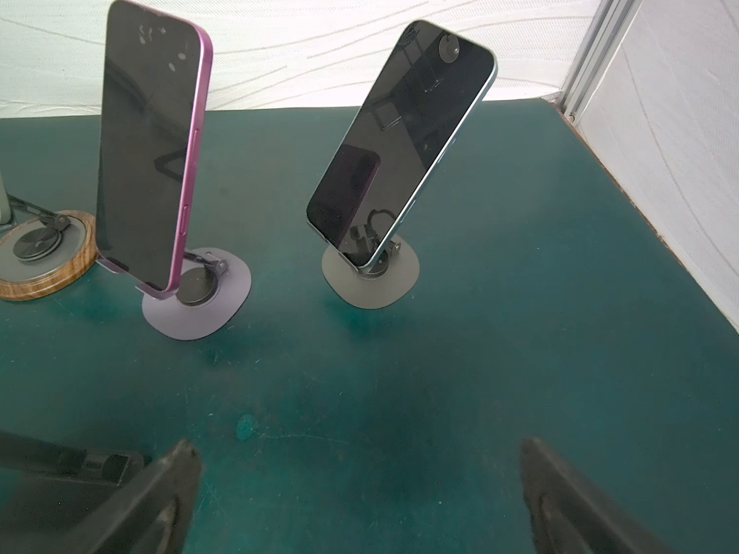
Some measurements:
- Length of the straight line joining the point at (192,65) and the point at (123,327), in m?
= 0.196
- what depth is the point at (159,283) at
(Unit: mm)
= 203
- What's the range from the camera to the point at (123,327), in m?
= 0.252
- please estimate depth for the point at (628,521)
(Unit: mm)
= 63
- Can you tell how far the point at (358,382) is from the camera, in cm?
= 23.6
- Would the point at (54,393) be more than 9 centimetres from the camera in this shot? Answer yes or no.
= Yes.
